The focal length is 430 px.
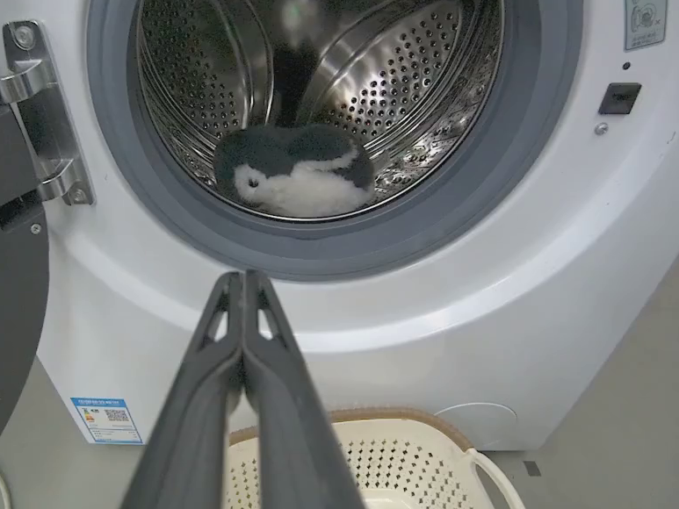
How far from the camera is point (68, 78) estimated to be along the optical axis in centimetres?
27.6

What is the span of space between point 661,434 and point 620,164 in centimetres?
51.4

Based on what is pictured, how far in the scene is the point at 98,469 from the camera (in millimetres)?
537

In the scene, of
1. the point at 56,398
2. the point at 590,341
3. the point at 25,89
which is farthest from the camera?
the point at 56,398

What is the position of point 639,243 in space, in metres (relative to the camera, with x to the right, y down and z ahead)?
(0.241, -0.009, 0.395)

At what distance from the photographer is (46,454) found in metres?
0.542

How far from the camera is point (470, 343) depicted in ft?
1.497

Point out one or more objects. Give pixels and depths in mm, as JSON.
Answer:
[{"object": "shiny drum", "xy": [407, 59], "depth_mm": 613}, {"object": "plush laundry", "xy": [297, 183], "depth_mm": 542}]

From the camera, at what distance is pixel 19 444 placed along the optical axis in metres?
0.547

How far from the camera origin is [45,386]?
0.613 meters

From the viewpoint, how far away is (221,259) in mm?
386

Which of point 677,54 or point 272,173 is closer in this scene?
point 677,54

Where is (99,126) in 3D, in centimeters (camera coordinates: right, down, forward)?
(-18.3, -9.9, 29.8)

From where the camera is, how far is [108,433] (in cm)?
52.0

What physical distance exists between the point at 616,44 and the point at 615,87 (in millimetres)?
29

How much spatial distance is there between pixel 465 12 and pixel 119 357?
2.065 feet

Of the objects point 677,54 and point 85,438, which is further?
point 85,438

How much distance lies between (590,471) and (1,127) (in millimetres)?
772
